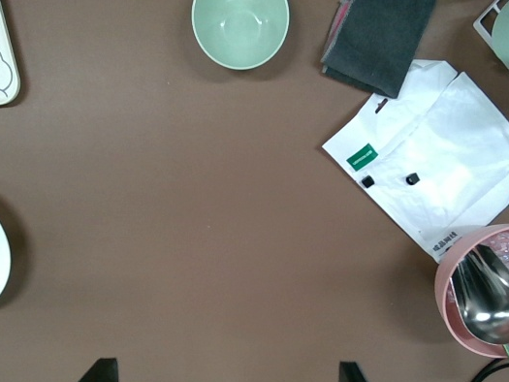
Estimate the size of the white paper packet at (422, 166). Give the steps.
True span ≈ 20.9 cm
Edge pixels: (381, 206), (491, 103)
Span in pixels = sqrt((491 - 381)^2 + (206 - 103)^2) = 151 px
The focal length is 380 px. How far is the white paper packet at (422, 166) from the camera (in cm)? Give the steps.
Distance = focal length * true span / span in pixels = 380 * 20.9 / 151 = 52.6 cm
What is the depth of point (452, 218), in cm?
56.8
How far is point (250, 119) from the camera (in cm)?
53.9
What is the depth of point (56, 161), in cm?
55.4
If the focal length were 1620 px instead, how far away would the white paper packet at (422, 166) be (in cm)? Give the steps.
Distance = focal length * true span / span in pixels = 1620 * 20.9 / 151 = 224.2 cm
